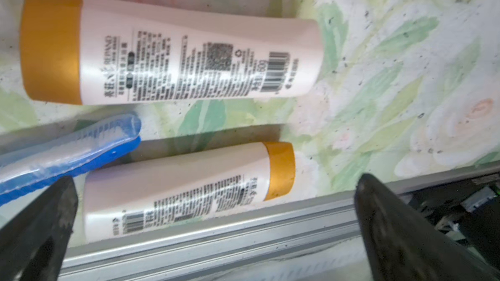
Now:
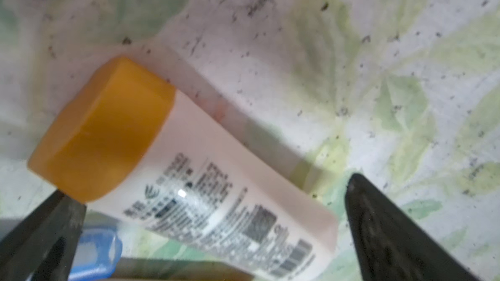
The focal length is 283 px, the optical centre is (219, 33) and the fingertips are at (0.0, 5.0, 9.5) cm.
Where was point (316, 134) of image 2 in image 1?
out of view
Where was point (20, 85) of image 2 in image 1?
out of view
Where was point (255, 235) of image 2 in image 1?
[219, 66]
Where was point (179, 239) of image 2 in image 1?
[162, 96]
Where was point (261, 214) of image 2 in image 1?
[213, 48]
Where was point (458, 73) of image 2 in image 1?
out of view
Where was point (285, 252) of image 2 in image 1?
[261, 67]
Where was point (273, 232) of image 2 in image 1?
[236, 57]
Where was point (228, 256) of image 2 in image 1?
[211, 91]
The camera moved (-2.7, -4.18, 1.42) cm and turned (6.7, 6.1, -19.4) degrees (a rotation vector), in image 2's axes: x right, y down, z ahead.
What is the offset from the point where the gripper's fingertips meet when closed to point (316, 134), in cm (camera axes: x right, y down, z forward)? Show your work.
Match in image 1: out of view, so can't triangulate
Depth: about 11.9 cm
Right of the camera: about 4.1 cm
Down from the camera: about 4.0 cm
From the fingertips = (right, down, depth) - fingertips = (4.1, 4.0, 11.9) - (0.0, 5.0, 9.5) = (4.1, -1.0, 2.4) cm
Would closing now pinch that exact spot? no
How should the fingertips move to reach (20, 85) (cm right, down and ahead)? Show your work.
Match in image 1: out of view, so can't triangulate
Depth: about 8.2 cm
Right of the camera = (x - centre x) * depth / focal length = (20 - 219) * 8.2 / 283 = -5.8 cm
Down from the camera = (y - centre y) * depth / focal length = (85 - 33) * 8.2 / 283 = 1.5 cm
From the fingertips = (right, down, depth) - fingertips = (-5.8, 1.5, 8.2) - (0.0, 5.0, 9.5) = (-5.8, -3.5, -1.3) cm
Would closing now pinch that exact spot? no
